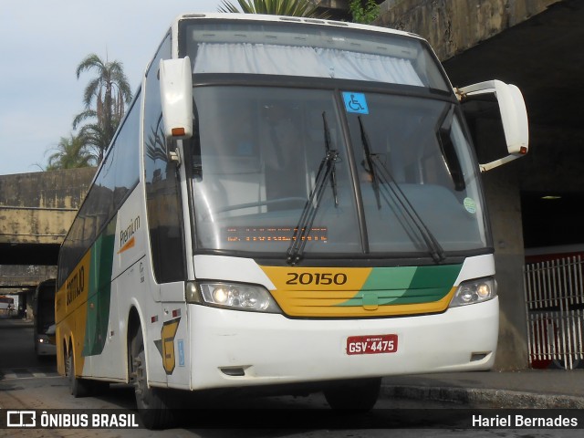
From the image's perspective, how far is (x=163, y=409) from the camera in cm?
757

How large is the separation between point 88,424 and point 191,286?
3719mm

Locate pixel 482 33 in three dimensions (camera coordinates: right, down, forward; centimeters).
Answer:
(236, -231, 1058)

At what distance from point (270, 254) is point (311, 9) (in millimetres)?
16137

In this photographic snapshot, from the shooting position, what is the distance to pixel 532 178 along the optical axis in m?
15.0

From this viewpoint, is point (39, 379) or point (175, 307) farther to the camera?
point (39, 379)

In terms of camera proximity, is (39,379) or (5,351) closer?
(39,379)

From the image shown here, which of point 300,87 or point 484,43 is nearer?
point 300,87

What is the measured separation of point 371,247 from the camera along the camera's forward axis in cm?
629

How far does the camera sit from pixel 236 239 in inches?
241

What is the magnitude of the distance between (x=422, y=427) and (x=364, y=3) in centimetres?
1587

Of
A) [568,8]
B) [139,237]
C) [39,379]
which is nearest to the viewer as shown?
[139,237]

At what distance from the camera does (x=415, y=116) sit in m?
6.99

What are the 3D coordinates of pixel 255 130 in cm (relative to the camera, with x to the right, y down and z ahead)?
(-28, -68, 653)

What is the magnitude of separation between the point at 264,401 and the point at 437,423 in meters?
3.40

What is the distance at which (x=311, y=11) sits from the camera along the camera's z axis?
20891 mm

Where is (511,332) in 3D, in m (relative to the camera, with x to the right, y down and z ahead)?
(3.69, 1.91, 14.30)

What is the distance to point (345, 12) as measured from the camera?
25.3 meters

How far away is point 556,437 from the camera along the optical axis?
661 centimetres

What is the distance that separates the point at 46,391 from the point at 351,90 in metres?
11.0

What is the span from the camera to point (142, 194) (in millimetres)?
7602

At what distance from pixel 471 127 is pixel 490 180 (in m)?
0.98

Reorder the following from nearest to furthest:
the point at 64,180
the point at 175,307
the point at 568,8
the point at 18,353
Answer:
the point at 175,307
the point at 568,8
the point at 64,180
the point at 18,353
